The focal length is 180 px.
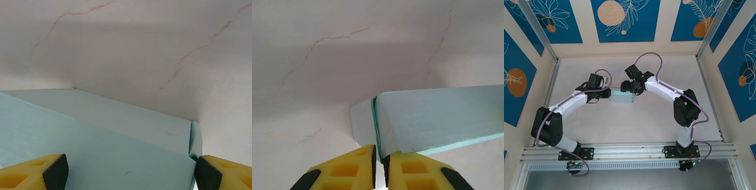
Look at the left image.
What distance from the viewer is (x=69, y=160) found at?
0.101m

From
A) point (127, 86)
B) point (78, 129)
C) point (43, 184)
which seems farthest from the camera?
point (127, 86)

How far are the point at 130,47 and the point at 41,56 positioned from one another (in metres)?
0.126

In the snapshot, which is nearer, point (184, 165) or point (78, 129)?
point (184, 165)

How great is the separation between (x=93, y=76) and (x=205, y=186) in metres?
0.169

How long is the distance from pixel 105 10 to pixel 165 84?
0.351ft

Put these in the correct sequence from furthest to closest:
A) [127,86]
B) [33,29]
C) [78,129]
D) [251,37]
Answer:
[33,29], [127,86], [251,37], [78,129]

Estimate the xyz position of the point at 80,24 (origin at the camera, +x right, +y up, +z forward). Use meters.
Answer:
(-0.054, 0.083, 0.221)

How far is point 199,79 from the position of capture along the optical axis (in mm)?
178

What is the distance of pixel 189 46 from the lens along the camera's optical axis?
0.589ft

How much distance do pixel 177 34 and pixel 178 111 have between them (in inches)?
3.04

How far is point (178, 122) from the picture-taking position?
0.164 meters

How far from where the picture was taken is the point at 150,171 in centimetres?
8.9

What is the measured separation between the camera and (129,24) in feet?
0.655

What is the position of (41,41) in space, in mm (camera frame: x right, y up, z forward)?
(-111, 70, 244)

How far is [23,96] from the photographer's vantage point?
0.138 meters

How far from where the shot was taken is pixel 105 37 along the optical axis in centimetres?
21.0

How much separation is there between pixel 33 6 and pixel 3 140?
197 millimetres

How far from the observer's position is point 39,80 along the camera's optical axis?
0.250 m

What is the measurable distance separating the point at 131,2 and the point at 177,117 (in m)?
0.130

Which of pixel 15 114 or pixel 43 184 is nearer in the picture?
pixel 43 184

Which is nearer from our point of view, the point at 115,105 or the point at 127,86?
the point at 115,105

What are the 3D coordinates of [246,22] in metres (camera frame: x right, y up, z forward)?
(0.107, 0.064, 0.161)
